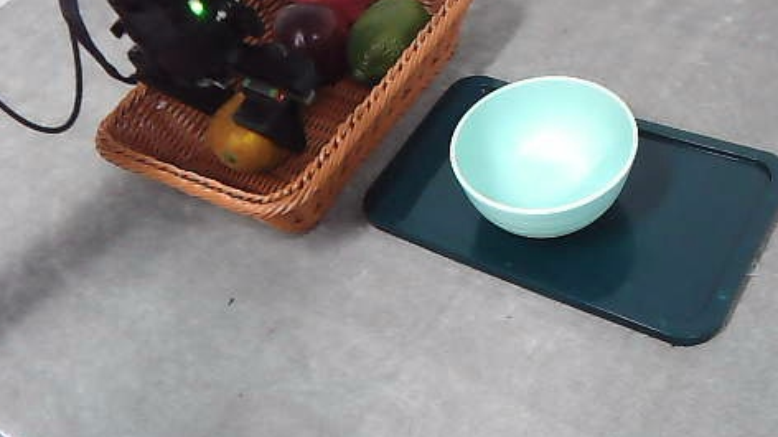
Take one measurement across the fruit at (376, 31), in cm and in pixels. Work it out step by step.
Physical size ≈ 4.4 cm
Edges: (359, 17), (401, 52)
Size in pixels = √((401 − 359)² + (52 − 17)²) = 55 px
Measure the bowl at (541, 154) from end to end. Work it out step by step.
Physical size ≈ 11.5 cm
Edges: (450, 156), (633, 156)
Size in pixels = 633 − 450 = 183 px
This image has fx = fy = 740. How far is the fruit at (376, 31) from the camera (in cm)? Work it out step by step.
Depth = focal length × physical size / size in pixels = 740 × 4.4 / 55 = 59.2 cm
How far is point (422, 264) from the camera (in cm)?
51.1
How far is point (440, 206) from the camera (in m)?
0.53
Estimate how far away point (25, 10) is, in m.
0.75
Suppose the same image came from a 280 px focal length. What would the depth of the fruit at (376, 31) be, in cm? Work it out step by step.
Depth = focal length × physical size / size in pixels = 280 × 4.4 / 55 = 22.4 cm
